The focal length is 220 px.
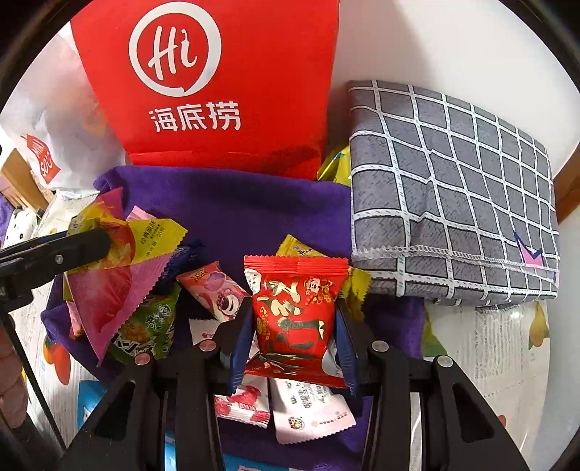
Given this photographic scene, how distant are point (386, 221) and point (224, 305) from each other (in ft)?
0.391

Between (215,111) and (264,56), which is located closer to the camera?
(264,56)

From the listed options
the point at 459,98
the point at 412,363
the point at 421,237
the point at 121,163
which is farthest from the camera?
the point at 121,163

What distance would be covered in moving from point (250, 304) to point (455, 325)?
0.182 m

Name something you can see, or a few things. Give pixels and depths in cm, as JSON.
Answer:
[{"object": "red packet", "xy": [293, 308], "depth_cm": 10.2}, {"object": "folded grey checked cloth", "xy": [453, 188], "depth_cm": 15.7}]

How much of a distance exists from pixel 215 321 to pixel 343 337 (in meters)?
0.090

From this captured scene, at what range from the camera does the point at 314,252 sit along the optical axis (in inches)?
6.96

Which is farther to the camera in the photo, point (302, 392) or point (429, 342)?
point (429, 342)

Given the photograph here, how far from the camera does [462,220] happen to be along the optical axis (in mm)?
145

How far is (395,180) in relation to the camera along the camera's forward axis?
150 millimetres

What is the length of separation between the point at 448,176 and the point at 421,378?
0.580 feet

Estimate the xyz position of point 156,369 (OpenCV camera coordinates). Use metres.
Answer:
(-0.051, 0.046, 0.062)

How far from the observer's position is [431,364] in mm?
66

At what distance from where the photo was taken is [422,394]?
60 mm

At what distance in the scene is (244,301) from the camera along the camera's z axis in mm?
109

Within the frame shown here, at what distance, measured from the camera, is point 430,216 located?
0.466 ft

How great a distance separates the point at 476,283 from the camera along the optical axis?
4.96 inches

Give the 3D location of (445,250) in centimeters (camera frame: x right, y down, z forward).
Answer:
(10.7, 0.3, 13.3)
